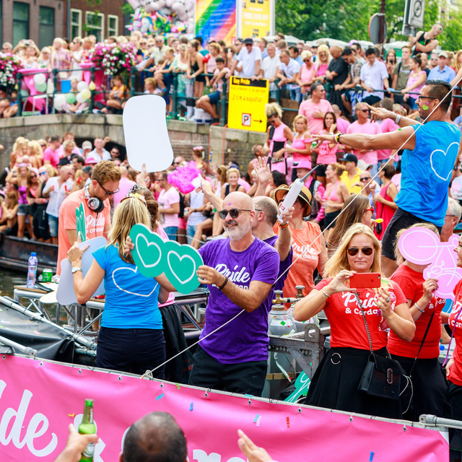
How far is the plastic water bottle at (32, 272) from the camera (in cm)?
754.9
